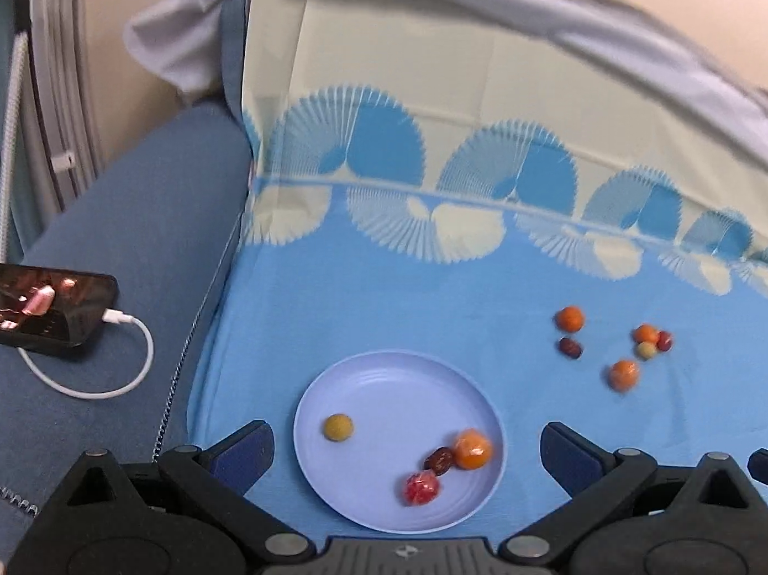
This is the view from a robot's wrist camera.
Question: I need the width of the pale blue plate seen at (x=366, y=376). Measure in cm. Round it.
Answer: 20 cm

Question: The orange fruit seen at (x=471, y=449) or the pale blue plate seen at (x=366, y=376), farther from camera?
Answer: the pale blue plate

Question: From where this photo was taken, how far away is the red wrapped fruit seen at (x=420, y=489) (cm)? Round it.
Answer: 33 cm

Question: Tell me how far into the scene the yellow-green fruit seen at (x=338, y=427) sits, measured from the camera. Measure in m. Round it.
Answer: 0.37 m

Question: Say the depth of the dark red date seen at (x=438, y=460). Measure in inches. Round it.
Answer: 14 in

